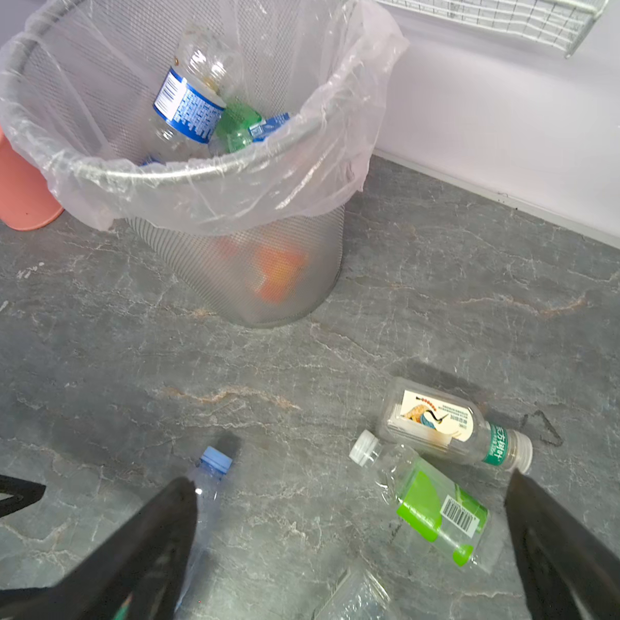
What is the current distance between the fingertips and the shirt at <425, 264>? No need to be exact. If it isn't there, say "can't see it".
can't see it
